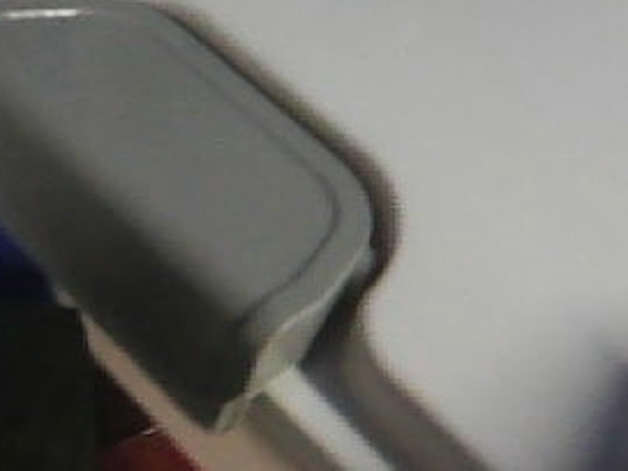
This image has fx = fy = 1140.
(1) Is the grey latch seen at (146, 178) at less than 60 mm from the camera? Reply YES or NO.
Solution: NO.
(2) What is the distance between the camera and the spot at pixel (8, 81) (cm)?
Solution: It's roughly 13.9 cm from the lens.
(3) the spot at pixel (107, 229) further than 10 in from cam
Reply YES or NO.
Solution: NO.
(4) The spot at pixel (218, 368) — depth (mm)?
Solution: Approximately 122 mm.
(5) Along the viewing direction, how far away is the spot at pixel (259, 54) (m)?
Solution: 0.147 m or so.
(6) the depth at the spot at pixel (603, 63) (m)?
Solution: Roughly 0.144 m.
